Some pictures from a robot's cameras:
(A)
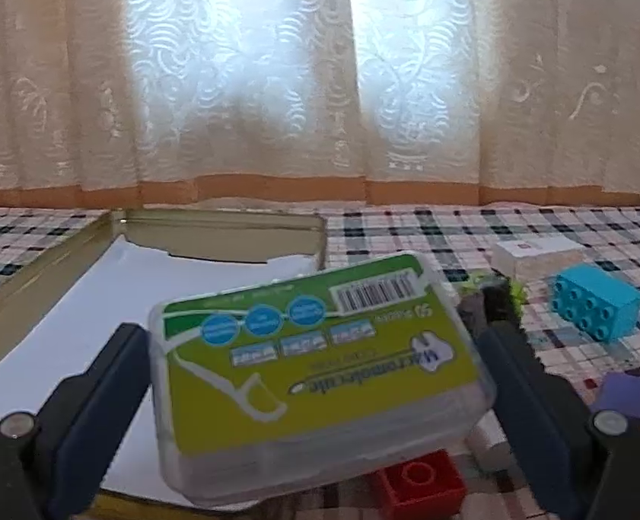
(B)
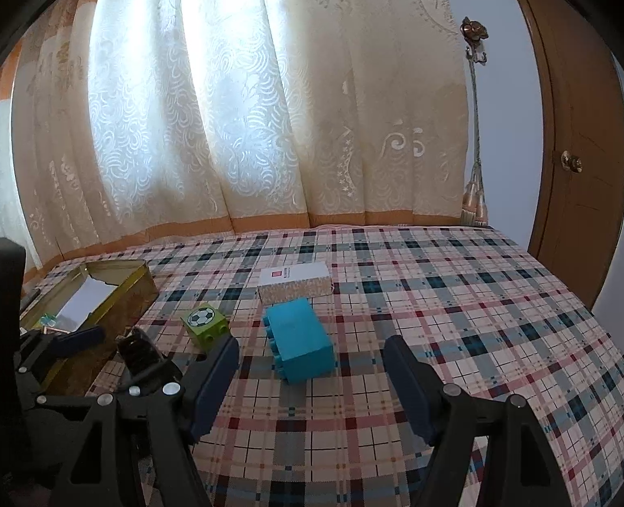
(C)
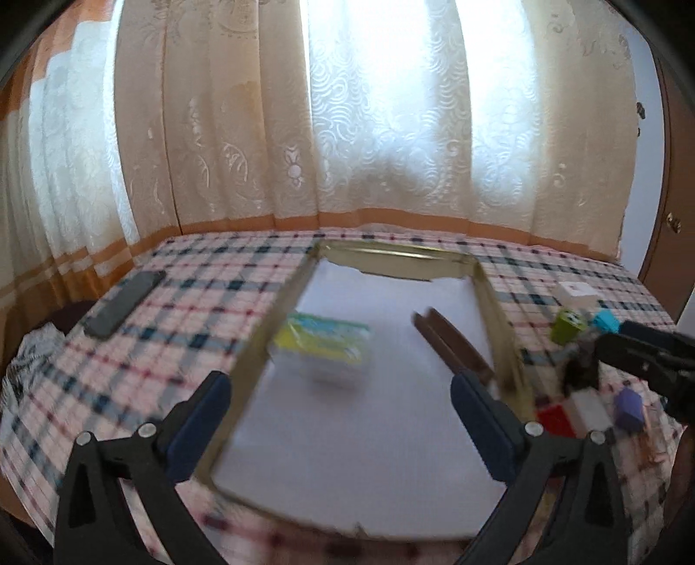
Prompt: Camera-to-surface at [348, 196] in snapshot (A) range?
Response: around 57.7cm

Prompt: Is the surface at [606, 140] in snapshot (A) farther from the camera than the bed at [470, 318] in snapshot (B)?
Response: yep

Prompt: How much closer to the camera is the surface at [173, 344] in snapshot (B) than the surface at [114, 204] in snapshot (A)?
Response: 34.2cm

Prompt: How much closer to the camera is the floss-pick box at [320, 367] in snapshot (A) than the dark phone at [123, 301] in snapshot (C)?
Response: 19.4cm

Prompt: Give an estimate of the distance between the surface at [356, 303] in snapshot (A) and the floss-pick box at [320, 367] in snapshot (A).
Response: around 2.0cm

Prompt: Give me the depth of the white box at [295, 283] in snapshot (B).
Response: around 26.0cm

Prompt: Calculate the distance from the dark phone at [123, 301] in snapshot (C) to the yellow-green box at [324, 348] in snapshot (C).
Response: around 32.5cm

